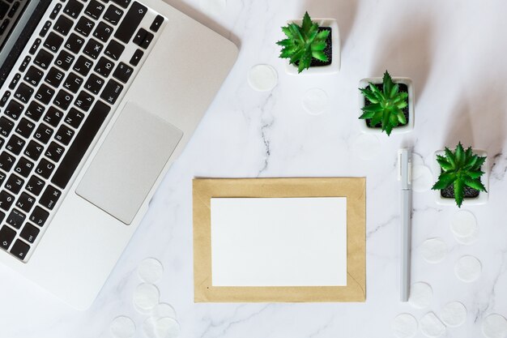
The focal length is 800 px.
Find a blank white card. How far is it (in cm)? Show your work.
Position in the image: (279, 241)
Edges: (211, 242), (346, 241)
Size in the image = √((346 − 211)² + (242 − 241)²) = 135 px
True size ≈ 13.3 cm
Depth = focal length × true size ÷ size in the image = 800 × 13.3 ÷ 135 = 78.8 cm
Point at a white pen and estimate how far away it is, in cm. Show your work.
Position in the image: (405, 218)
Edges: (405, 148), (405, 301)
Size in the image = 301 − 148 = 153 px
True size ≈ 14.8 cm
Depth = focal length × true size ÷ size in the image = 800 × 14.8 ÷ 153 = 77.4 cm
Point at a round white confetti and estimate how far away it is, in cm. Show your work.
Position in the image: (262, 78)
Edges: (248, 77), (277, 78)
Size in the image = √((277 − 248)² + (78 − 77)²) = 29 px
True size ≈ 2.9 cm
Depth = focal length × true size ÷ size in the image = 800 × 2.9 ÷ 29 = 80.0 cm
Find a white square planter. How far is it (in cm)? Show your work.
Position in the image: (468, 200)
Edges: (435, 181), (488, 181)
Size in the image = 488 − 435 = 53 px
True size ≈ 5.0 cm
Depth = focal length × true size ÷ size in the image = 800 × 5.0 ÷ 53 = 75.5 cm
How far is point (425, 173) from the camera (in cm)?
78.7
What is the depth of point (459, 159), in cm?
73.5
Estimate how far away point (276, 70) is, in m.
0.795
